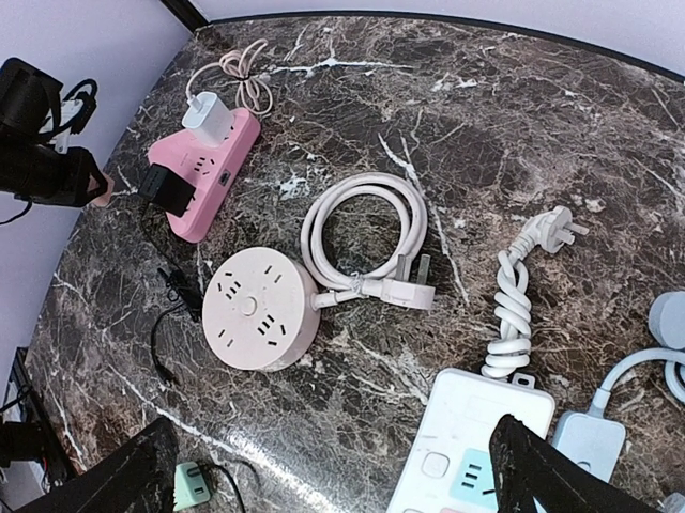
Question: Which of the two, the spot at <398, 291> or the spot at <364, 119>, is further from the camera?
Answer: spot at <364, 119>

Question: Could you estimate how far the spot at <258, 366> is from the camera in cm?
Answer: 26.5

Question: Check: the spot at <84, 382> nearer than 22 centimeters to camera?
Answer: no

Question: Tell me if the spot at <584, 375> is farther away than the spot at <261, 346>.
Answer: no

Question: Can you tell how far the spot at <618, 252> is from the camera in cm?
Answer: 21.0

